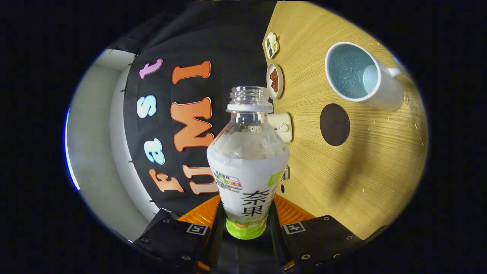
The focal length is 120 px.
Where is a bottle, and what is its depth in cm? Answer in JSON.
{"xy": [247, 160], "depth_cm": 7.2}
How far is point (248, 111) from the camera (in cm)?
7.8
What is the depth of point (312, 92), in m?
0.256
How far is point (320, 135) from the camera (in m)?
0.256
